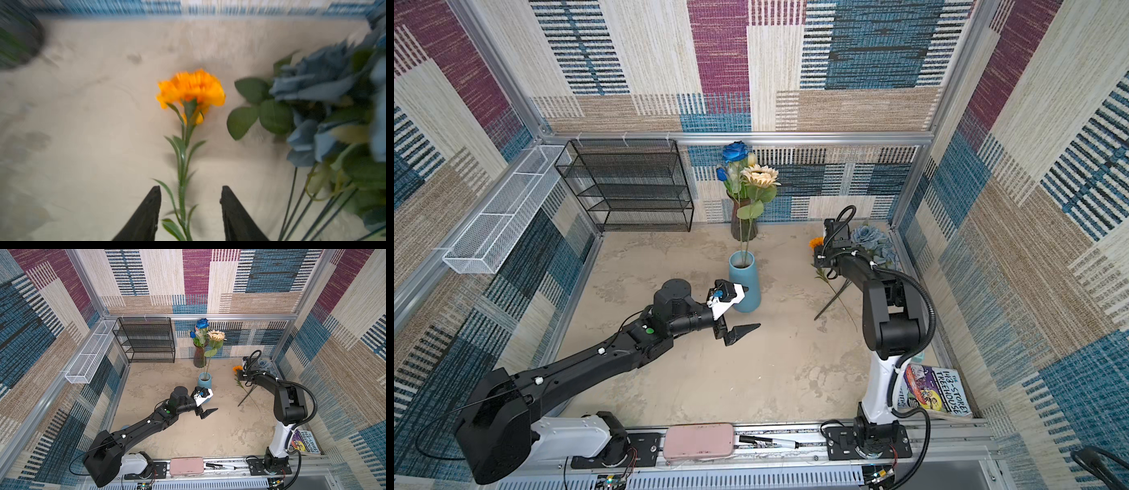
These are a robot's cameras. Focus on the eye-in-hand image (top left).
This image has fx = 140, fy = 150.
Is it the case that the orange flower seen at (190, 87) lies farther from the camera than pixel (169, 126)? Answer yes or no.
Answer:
no
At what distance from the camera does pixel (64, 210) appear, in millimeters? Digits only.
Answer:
158
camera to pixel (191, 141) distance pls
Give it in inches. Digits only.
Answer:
7.0
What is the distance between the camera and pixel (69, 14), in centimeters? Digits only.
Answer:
24.8
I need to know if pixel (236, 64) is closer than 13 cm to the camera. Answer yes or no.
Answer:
no
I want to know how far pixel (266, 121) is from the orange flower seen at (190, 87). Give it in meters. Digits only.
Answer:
0.099
